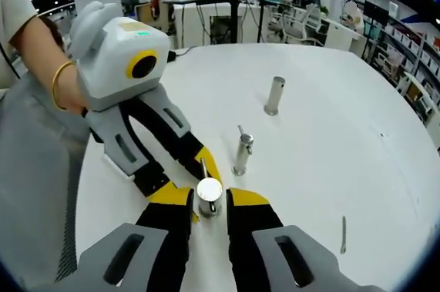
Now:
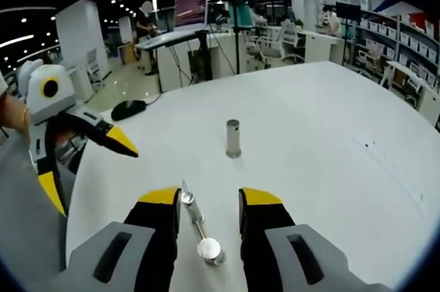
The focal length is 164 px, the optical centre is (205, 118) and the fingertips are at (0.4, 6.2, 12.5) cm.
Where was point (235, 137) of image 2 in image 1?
[278, 94]
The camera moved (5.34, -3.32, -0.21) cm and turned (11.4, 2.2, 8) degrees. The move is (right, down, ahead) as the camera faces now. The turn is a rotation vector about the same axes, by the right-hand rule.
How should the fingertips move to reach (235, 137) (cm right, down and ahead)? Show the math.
Same point in image 1: (278, 94)
Lens distortion: too large to triangulate
Estimated depth ≈ 24.3 cm
Right of the camera ≈ 4.6 cm
Down from the camera ≈ 2.9 cm
Offset = (right, down, depth) - fingertips = (4.6, 2.9, 24.3) - (0.4, 6.2, 12.5) = (4.2, -3.3, 11.8) cm
Would closing now pinch that exact spot? no
